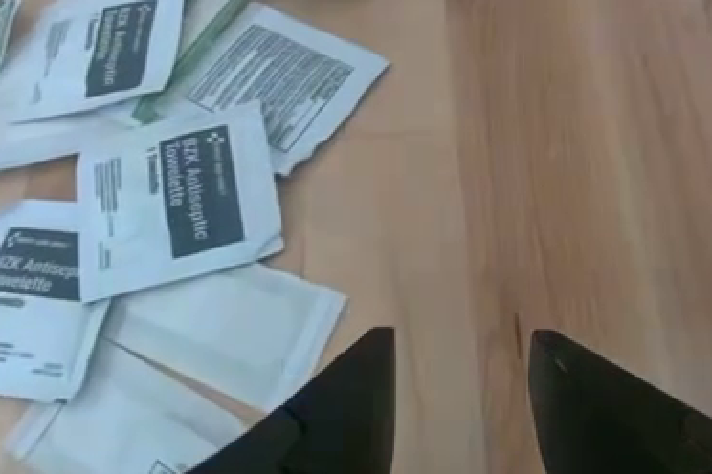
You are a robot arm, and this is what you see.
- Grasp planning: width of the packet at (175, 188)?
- 2.3 inches
